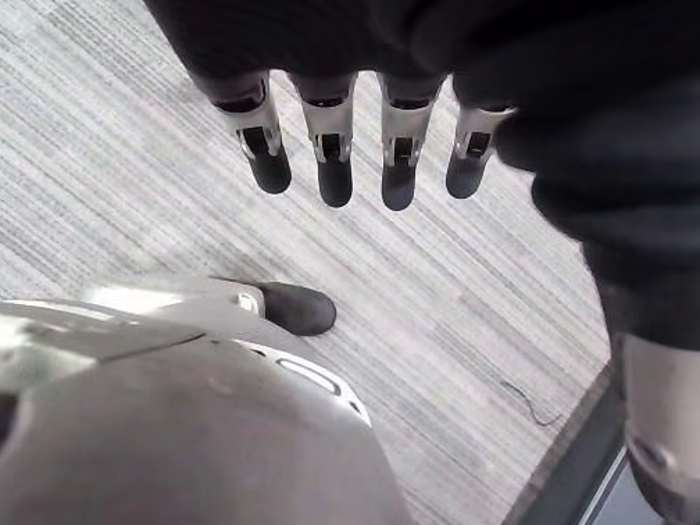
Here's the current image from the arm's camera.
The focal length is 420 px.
In the real scene, the spot at [460, 60] and the spot at [447, 439] are separated by fifty-nine centimetres, point to point.
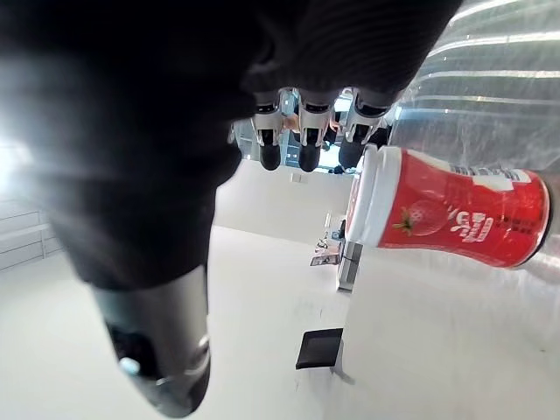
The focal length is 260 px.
In the real scene, the spot at [510, 298] and the spot at [39, 402] are separated by one hundred fifty-one centimetres, point to point.
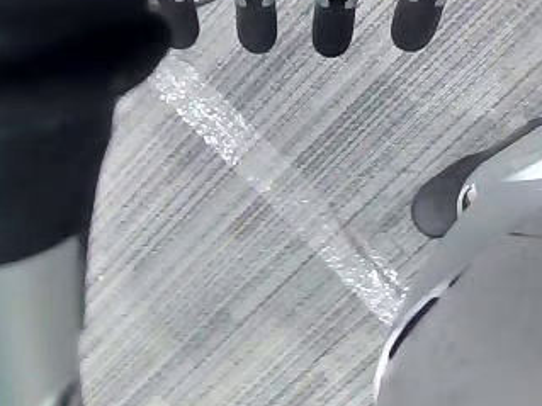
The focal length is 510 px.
In the real scene, the spot at [262, 218] and the spot at [146, 51] are separated by fifty-seven centimetres, point to point.
